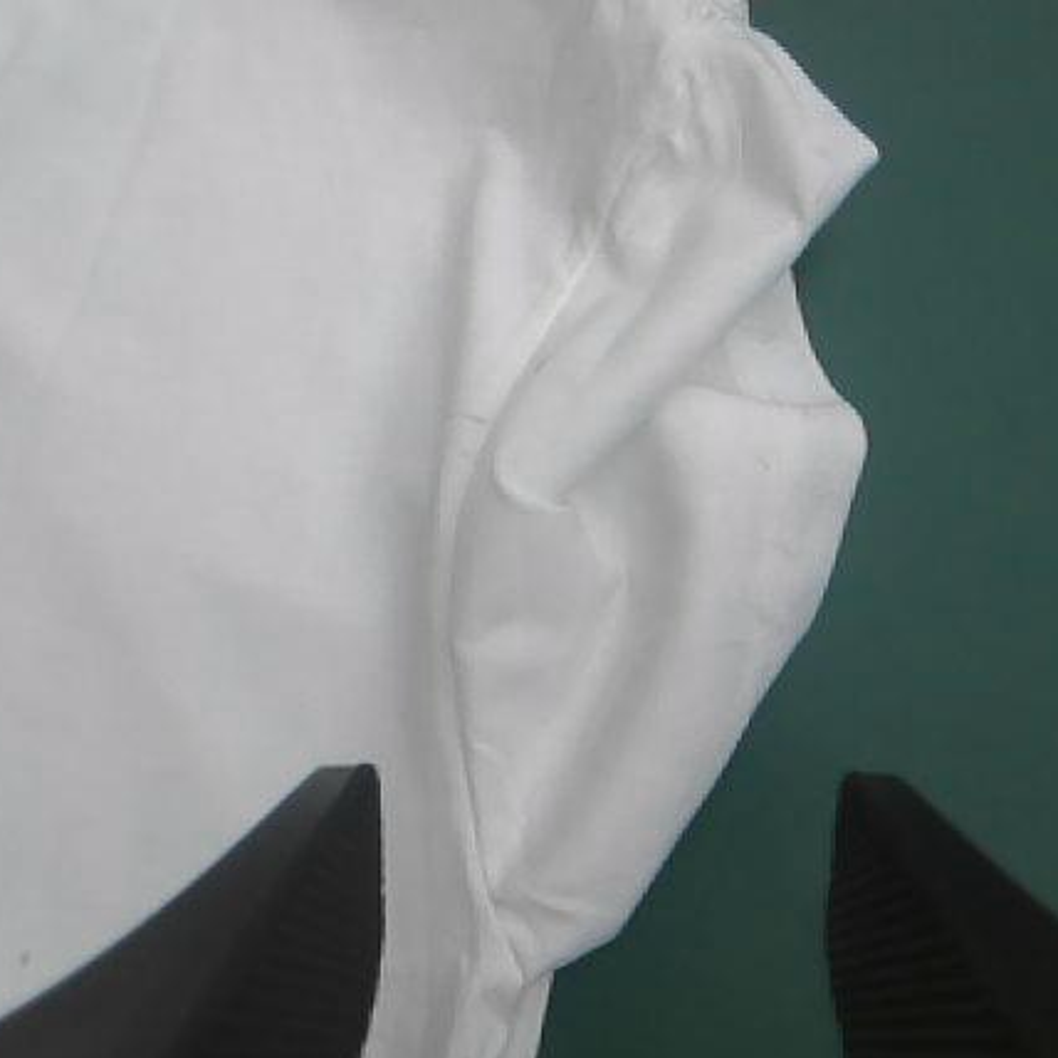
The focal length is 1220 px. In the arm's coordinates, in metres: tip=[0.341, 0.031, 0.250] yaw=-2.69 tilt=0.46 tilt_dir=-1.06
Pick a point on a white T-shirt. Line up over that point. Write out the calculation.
White T-shirt: at (312, 381)
Where the gripper would land: (613, 746)
Offset right in the picture ≈ -0.075 m
Offset up in the picture ≈ 0.085 m
Picture right, in the arm's axes = (cos(yaw), sin(yaw)) = (cos(-2.69), sin(-2.69)) = (-0.900, -0.436)
Picture up, in the arm's axes = (-sin(yaw), cos(yaw)) = (0.436, -0.900)
Move = offset right · picture right + offset up · picture up = -0.075 · (-0.900, -0.436) + 0.085 · (0.436, -0.900) = (0.105, -0.044) m
Goal = tip + move = (0.341, 0.031) + (0.105, -0.044) = (0.446, -0.013) m
Length of the move = √(0.105² + (-0.044)²) = 0.114 m
Lined up already (within 0.02 m)? 0.114 ≥ 0.02, so no
